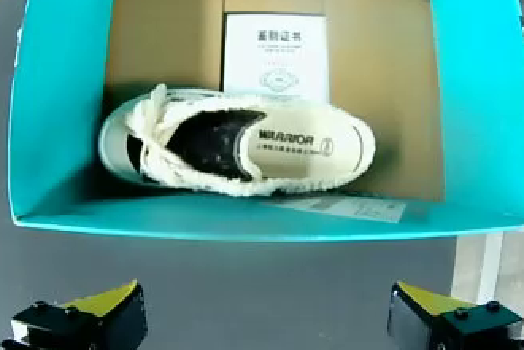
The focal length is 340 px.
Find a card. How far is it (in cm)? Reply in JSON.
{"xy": [272, 56], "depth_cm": 34.5}
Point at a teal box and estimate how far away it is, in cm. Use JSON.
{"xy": [61, 83], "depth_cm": 25.3}
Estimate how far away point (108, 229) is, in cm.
18.9
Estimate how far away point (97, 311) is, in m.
0.09
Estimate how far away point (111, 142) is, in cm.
28.9
